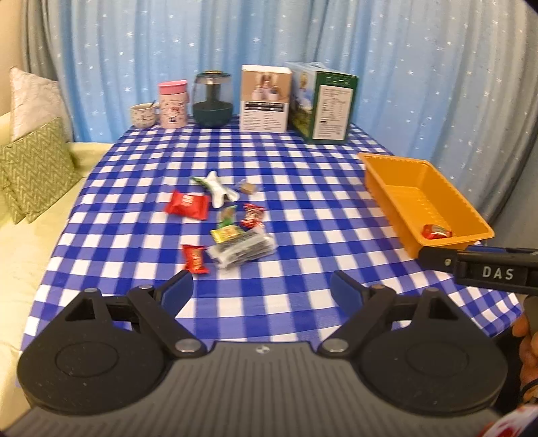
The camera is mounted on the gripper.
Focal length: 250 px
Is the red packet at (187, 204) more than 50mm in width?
No.
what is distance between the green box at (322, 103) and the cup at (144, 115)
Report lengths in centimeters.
Straight line: 51.6cm.
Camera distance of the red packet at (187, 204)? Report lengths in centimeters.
The camera is 38.4cm from the red packet at (187, 204).
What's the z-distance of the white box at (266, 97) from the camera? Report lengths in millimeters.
I'd estimate 635mm.
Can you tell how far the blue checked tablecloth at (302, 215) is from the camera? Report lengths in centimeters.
42.1cm from the camera.
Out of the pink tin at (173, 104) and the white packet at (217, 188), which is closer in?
Going with the white packet.
